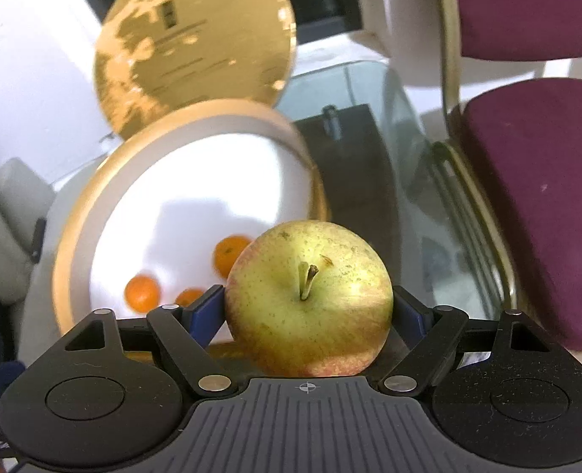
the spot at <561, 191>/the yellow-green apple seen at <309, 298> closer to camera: The yellow-green apple seen at <309, 298>.
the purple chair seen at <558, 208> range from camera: 0.254 m.
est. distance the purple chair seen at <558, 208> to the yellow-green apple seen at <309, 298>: 0.325 m.
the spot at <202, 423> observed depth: 0.048 m.
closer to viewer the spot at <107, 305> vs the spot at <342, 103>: The spot at <107, 305>.
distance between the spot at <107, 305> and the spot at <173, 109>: 0.302 m.
